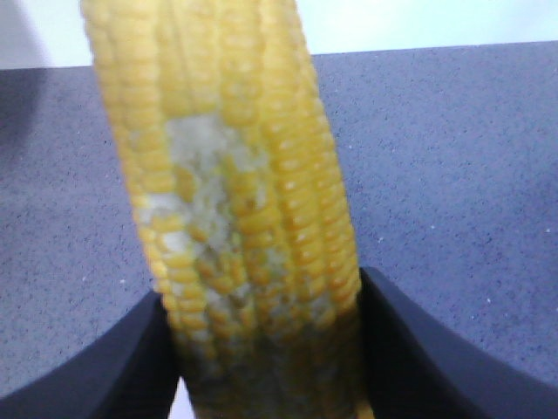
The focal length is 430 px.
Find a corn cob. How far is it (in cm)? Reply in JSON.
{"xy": [231, 202], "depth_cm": 8.9}
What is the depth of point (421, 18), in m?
0.53
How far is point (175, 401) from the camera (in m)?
0.28
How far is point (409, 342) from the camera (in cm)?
8.5
